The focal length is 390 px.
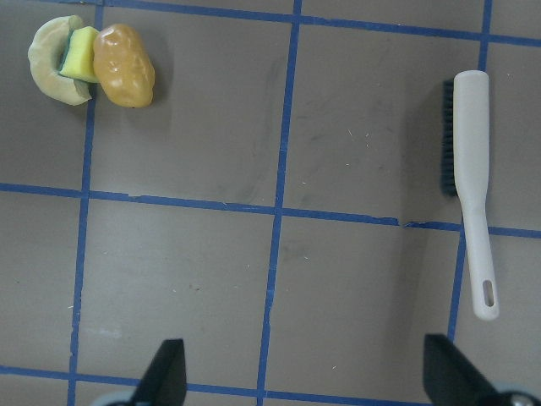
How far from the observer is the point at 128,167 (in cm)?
49.2

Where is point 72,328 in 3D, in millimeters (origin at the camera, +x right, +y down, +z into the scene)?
(-257, 160, 503)

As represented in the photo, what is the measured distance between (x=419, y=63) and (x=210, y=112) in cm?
26.5

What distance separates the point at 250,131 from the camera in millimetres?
489

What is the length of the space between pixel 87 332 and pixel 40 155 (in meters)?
0.23

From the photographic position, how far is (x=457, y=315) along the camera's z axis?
19.84 inches

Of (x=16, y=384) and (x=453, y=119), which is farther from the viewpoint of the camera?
(x=16, y=384)

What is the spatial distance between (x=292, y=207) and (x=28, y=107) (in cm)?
35.3

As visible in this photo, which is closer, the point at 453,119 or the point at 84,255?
the point at 453,119

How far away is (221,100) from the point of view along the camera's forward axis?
48.7cm

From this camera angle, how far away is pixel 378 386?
0.51m

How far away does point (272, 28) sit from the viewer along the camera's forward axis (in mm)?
481

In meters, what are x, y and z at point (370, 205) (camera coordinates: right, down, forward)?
(0.125, 0.002, 0.495)

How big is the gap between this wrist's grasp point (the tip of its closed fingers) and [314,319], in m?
0.36

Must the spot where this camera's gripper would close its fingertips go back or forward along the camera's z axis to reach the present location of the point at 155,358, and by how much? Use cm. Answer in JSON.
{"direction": "back", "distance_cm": 3.1}

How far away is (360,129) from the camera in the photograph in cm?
48.9

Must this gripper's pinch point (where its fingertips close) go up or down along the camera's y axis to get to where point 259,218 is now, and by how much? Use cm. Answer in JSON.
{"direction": "up", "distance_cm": 4.0}

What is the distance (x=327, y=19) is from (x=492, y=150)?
0.26 m

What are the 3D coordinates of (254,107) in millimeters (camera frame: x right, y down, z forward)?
(-21, -120, 487)

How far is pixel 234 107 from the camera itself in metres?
0.49

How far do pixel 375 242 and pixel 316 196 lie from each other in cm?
9.5

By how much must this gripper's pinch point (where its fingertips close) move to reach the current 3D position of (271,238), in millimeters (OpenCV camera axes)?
(-12, -14, 337)

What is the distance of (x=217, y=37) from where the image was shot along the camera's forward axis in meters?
0.48

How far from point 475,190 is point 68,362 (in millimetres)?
543
